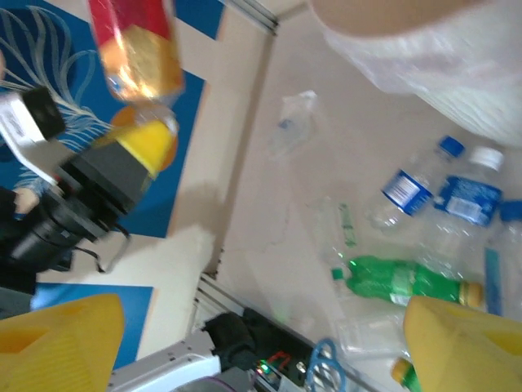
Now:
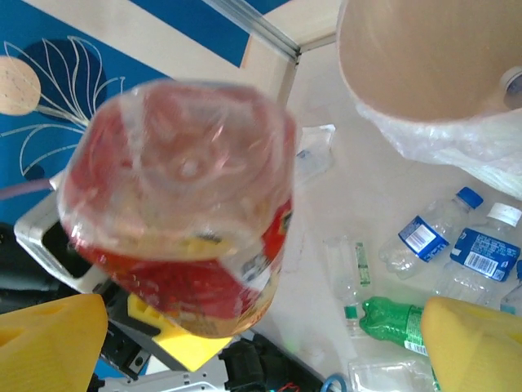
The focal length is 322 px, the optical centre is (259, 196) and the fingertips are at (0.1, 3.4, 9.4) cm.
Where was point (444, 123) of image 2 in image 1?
[415, 31]
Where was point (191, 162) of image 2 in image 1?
out of view
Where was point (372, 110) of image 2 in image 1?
[342, 37]
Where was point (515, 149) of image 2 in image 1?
[490, 51]
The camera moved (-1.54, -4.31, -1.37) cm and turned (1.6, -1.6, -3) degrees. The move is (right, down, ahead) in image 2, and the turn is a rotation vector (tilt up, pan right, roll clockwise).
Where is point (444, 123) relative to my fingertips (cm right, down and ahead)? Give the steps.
In image 1: (415, 31)
Lens distortion: small
Corrected for the turn = (415, 31) rotated by (-1.6, 1.6, 3) degrees = (432, 49)
Shift in y = 49 - 123 = -74 px
Pixels from centre = 49 - 196 = -147 px
Depth = (focal length * move down - pixels from centre * move ahead) / shift = (322 * (-4.31) - (-147) * (-1.37)) / (-74) = (-1387.82 - 201.39) / (-74) = -1589.21 / (-74) = 21.5 cm
Right of the camera = (x - centre x) * depth / focal length = (444 - 259) * 21.5 / 322 = 12.4 cm
Down from the camera = (y - centre y) * depth / focal length = (123 - 196) * 21.5 / 322 = -4.9 cm
From the fingertips = (right, down, depth) - fingertips = (12.4, -4.9, 21.5) - (0.1, 3.4, 9.4) = (12.3, -8.3, 12.1) cm
Between the fingers? no
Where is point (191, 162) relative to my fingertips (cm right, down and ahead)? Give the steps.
In image 1: out of view, so can't triangulate
Estimated depth ~ 8.7 cm
Right of the camera = (x - centre x) * depth / focal length = (191 - 259) * 8.7 / 322 = -1.8 cm
Down from the camera = (y - centre y) * depth / focal length = (162 - 196) * 8.7 / 322 = -0.9 cm
From the fingertips = (right, down, depth) - fingertips = (-1.8, -0.9, 8.7) - (0.1, 3.4, 9.4) = (-1.9, -4.3, -0.7) cm
Between the fingers? no
